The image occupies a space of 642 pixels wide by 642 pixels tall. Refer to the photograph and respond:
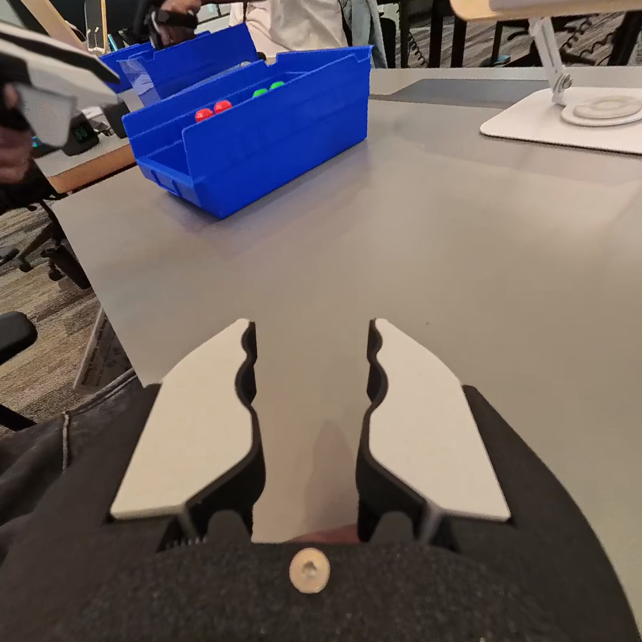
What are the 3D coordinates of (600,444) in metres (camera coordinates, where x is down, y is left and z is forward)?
(0.062, -0.138, 0.159)

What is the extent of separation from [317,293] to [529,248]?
17.5cm

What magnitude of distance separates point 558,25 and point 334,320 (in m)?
3.180

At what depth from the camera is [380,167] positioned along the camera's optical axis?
0.435 meters

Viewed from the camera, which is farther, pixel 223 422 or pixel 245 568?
pixel 223 422

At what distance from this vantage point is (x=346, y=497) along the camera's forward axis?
161mm

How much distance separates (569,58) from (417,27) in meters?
2.376

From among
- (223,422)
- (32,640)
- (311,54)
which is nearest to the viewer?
(32,640)

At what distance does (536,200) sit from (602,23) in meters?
3.704

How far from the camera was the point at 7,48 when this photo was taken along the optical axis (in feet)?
0.796

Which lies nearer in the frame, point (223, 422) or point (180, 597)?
point (180, 597)

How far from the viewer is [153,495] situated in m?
0.060

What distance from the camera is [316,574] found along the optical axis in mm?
49

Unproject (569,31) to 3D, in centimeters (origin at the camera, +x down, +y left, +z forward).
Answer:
(-190.1, -164.3, 234.7)

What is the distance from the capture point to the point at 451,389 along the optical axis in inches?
3.52

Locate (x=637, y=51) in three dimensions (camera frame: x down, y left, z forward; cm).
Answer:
(-130.3, -154.6, 173.2)

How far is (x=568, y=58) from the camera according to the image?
8.042 feet

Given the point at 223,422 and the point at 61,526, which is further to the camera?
the point at 223,422

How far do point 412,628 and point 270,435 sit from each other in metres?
0.163

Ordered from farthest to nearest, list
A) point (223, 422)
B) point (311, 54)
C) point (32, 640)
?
1. point (311, 54)
2. point (223, 422)
3. point (32, 640)

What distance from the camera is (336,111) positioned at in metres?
0.451

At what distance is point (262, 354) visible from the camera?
0.243m

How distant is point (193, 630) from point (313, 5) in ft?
4.854
